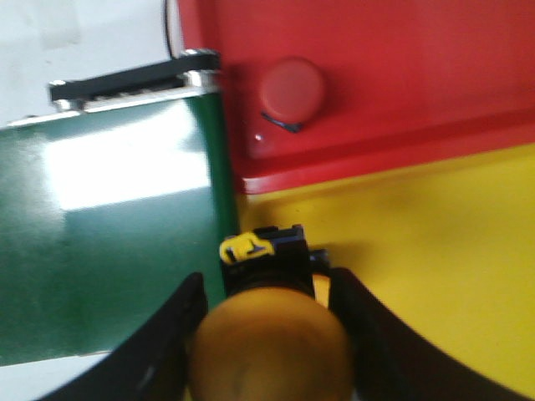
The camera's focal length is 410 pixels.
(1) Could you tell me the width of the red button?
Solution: about 3.6 centimetres
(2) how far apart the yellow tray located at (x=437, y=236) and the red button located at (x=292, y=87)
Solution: about 16.1 centimetres
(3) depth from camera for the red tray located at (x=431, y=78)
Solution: about 29.1 centimetres
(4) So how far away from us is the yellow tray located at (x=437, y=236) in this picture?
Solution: about 30.3 centimetres
